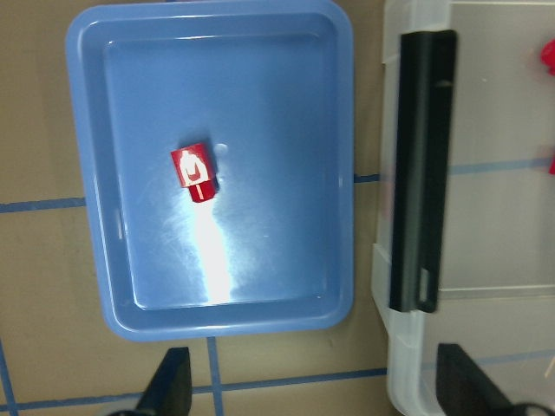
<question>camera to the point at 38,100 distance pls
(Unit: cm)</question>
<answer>40.1 centimetres, roughly.</answer>
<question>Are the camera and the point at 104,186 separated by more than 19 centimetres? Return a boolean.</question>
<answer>true</answer>
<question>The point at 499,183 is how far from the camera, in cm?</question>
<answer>The depth is 44.1 centimetres.</answer>
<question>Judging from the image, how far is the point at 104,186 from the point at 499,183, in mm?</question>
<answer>Roughly 419 millimetres in a straight line.</answer>
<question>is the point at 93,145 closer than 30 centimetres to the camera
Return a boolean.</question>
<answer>false</answer>
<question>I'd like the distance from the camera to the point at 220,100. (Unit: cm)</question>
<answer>About 40.9 centimetres from the camera.</answer>
